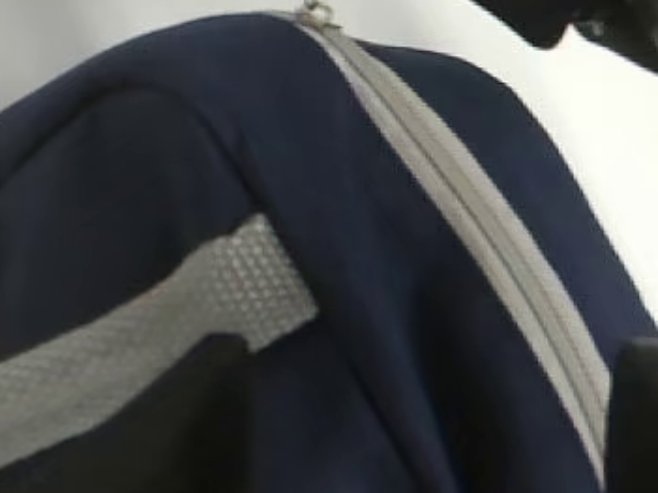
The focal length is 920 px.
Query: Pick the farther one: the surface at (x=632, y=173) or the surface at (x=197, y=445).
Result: surface at (x=632, y=173)
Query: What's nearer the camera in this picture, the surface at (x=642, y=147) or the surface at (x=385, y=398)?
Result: surface at (x=385, y=398)
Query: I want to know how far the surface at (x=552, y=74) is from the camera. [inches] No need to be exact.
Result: 22
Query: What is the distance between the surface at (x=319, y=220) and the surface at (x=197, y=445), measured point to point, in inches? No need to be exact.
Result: 2
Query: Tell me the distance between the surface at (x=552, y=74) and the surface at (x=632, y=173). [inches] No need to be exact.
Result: 3
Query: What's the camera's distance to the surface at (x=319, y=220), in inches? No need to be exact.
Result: 6
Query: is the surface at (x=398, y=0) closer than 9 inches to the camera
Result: no
